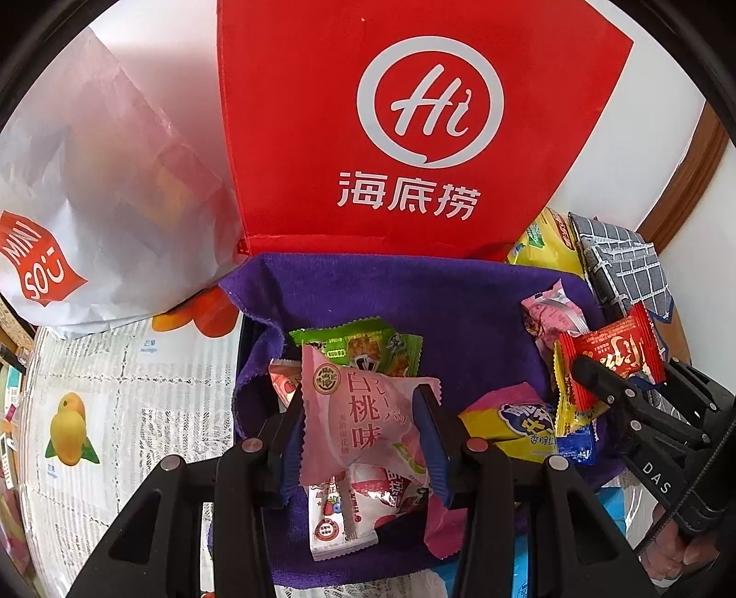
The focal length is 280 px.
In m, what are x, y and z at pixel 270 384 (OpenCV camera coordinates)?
(-0.053, 0.037, 0.153)

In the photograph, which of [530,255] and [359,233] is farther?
[530,255]

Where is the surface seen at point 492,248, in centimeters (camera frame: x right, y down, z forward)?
(10.8, -5.9, 21.5)

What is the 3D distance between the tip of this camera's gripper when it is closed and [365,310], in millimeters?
96

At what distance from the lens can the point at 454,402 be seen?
0.190m

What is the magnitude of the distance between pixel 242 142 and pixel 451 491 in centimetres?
18.0

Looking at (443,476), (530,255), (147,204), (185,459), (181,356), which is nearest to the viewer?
(443,476)

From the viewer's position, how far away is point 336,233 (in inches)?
7.65

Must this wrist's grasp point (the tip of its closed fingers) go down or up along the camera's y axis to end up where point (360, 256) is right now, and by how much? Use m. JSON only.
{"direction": "up", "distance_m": 0.081}

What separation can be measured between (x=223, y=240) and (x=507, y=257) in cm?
25.6

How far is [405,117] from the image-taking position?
0.124m

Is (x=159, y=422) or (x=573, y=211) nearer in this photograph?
(x=159, y=422)

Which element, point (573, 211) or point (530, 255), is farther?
point (573, 211)

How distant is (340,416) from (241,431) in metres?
0.064

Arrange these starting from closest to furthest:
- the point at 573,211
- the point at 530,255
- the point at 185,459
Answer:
the point at 185,459 < the point at 530,255 < the point at 573,211

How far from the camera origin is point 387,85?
4.21 inches

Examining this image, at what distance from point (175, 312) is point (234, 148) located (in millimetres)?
142

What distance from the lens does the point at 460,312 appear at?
0.229 meters

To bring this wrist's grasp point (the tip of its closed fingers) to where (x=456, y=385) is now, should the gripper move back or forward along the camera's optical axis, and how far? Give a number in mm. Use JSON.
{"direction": "forward", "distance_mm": 66}

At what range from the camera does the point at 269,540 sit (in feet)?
0.368

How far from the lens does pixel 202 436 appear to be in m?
0.155

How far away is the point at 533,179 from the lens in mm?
154

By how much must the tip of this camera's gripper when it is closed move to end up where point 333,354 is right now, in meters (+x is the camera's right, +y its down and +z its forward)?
(-0.015, -0.016, 0.015)

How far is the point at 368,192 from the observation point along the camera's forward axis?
0.547ft

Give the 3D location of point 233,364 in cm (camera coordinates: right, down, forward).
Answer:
(-9.3, 3.2, 18.6)

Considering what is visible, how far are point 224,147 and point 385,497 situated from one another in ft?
0.988

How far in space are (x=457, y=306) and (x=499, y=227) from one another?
2.98 inches
